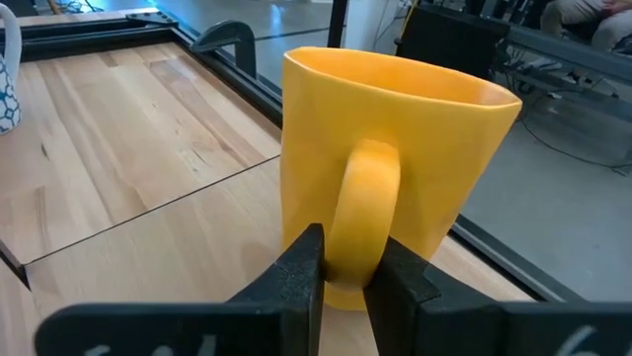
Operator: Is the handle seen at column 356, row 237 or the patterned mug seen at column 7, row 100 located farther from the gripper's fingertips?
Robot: The patterned mug
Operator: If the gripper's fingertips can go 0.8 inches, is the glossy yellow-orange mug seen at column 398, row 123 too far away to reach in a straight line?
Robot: Yes
